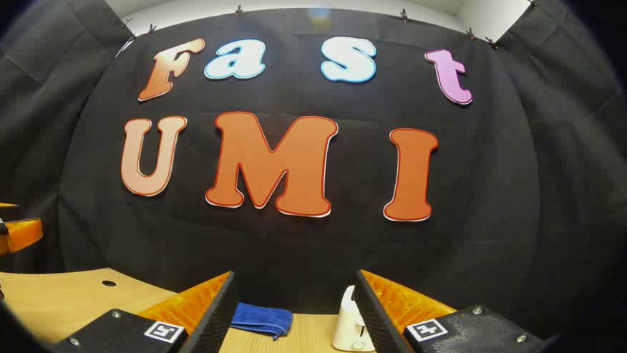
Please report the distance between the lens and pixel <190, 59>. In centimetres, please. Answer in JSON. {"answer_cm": 75}
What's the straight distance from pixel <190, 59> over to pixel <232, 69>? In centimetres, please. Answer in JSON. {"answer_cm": 24}
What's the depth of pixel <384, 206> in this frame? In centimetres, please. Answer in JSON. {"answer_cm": 61}
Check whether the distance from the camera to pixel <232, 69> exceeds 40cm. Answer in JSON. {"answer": true}
